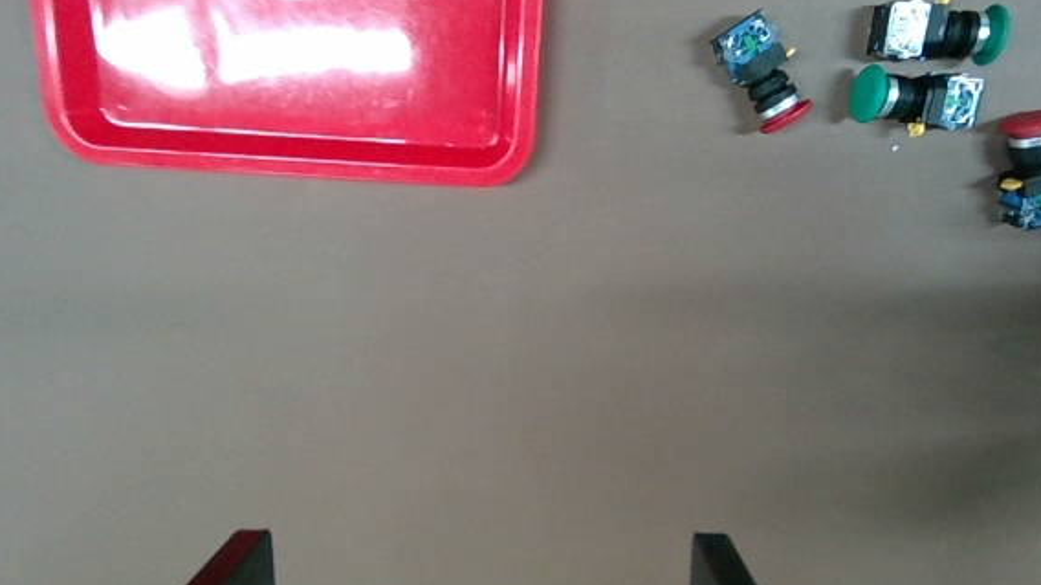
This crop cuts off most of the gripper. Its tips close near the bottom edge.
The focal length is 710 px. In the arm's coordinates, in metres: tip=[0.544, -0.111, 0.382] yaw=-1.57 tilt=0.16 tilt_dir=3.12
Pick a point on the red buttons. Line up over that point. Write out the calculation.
Red buttons: pixel (765, 70)
Where the gripper would land: (515, 264)
Gap right in the image: about 0.169 m
Gap up in the image: about 0.136 m
Image right, in the arm's axes = (cos(yaw), sin(yaw)) = (cos(-1.57), sin(-1.57)) = (0.001, -1.000)
Image up, in the arm's axes = (-sin(yaw), cos(yaw)) = (1.000, 0.001)
Move = gap right * image right + gap up * image up = 0.169 * (0.001, -1.000) + 0.136 * (1.000, 0.001) = (0.136, -0.169) m
Goal = tip + move = (0.544, -0.111) + (0.136, -0.169) = (0.680, -0.280) m
Length of the move = sqrt(0.136^2 + (-0.169)^2) = 0.217 m
Lined up to begin with (within 0.02 m)? 0.217 >= 0.02, so no
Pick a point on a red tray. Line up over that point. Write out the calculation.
Red tray: pixel (283, 164)
Where the gripper would land: (515, 264)
Gap right in the image: about -0.159 m
Gap up in the image: about 0.079 m
Image right, in the arm's axes = (cos(yaw), sin(yaw)) = (cos(-1.57), sin(-1.57)) = (0.001, -1.000)
Image up, in the arm's axes = (-sin(yaw), cos(yaw)) = (1.000, 0.001)
Move = gap right * image right + gap up * image up = -0.159 * (0.001, -1.000) + 0.079 * (1.000, 0.001) = (0.079, 0.159) m
Goal = tip + move = (0.544, -0.111) + (0.079, 0.159) = (0.623, 0.048) m
Length of the move = sqrt(0.079^2 + 0.159^2) = 0.178 m
Lined up to begin with (within 0.02 m)? 0.178 >= 0.02, so no
